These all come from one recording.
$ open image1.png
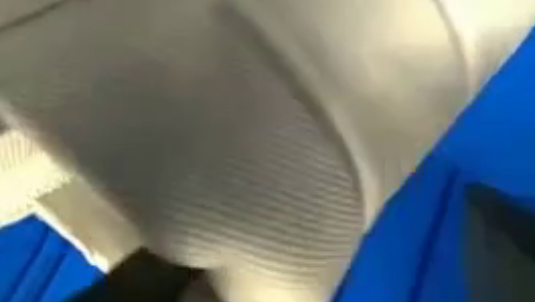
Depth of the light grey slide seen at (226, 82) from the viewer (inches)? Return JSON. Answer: {"answer_in": 3.4}
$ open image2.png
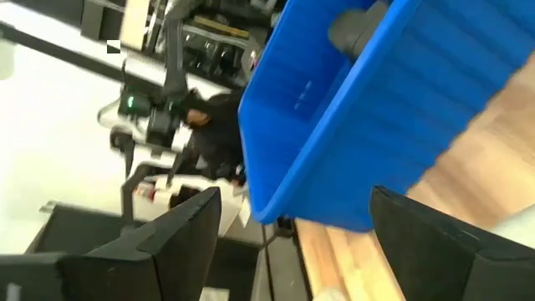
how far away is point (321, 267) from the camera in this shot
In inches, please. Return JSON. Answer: {"answer_in": 21.1}
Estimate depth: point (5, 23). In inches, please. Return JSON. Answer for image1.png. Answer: {"answer_in": 3.2}
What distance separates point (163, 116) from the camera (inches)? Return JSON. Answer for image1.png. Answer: {"answer_in": 3.3}
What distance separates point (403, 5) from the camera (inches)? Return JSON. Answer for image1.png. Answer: {"answer_in": 3.8}
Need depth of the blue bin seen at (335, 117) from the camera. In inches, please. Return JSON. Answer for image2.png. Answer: {"answer_in": 11.5}
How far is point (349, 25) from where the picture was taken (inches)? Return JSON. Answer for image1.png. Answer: {"answer_in": 3.6}
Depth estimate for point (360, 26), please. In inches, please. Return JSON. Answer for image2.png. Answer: {"answer_in": 17.9}
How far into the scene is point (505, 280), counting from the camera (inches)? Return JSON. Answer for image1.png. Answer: {"answer_in": 3.4}
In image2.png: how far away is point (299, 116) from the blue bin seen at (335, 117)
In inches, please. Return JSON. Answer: {"answer_in": 17.6}
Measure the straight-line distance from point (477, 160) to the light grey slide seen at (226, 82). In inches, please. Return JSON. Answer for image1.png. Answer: {"answer_in": 7.8}
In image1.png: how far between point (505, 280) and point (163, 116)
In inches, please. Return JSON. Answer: {"answer_in": 2.0}
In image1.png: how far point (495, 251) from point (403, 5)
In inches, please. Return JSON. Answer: {"answer_in": 1.5}
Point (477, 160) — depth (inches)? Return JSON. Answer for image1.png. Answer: {"answer_in": 10.3}
